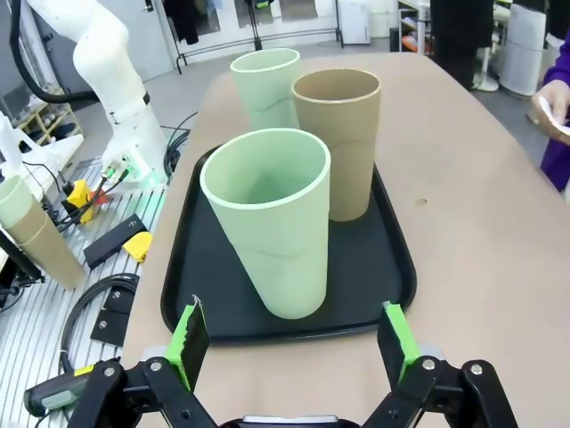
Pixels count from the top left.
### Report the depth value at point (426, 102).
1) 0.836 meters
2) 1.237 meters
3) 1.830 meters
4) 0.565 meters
4

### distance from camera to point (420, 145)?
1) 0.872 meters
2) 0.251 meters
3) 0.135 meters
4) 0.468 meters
4

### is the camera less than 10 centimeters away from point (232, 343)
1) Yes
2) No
2

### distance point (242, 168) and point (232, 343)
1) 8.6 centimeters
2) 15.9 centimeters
2

